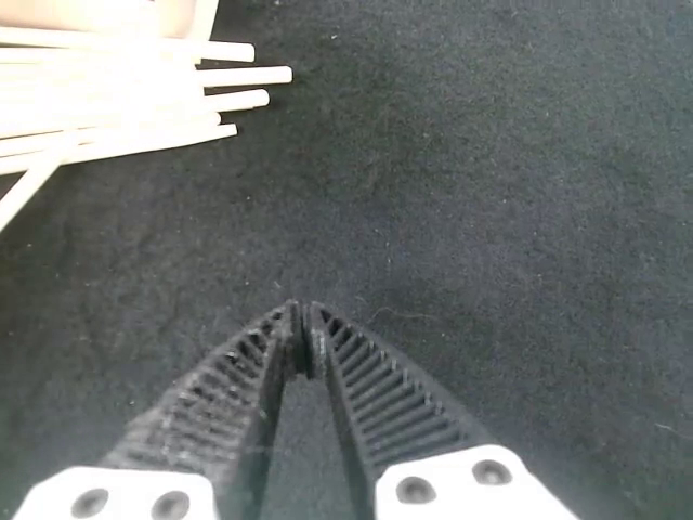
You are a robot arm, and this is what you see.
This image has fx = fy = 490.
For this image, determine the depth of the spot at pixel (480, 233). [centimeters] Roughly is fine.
about 18cm

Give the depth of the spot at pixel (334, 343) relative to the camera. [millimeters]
about 120mm

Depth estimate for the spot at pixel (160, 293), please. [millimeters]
about 167mm

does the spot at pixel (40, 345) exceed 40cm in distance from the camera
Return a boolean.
false

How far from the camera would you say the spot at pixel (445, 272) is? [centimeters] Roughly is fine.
about 18cm

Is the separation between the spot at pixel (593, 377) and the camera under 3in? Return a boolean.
false

